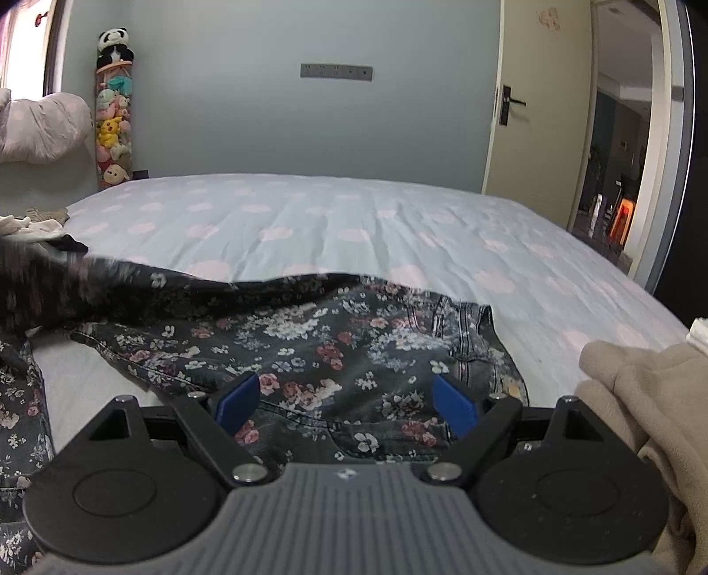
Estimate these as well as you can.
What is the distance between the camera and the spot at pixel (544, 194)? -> Looks like 178.5 cm.
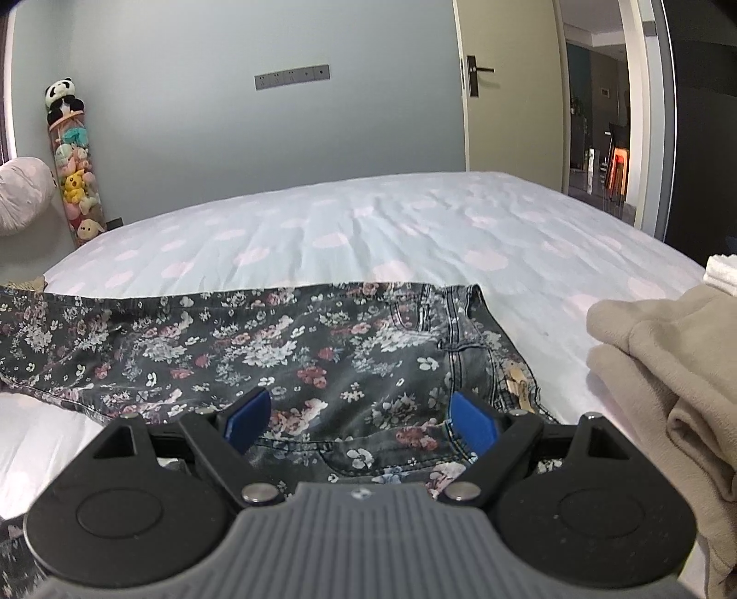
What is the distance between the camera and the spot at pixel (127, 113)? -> Looks like 146.9 cm.
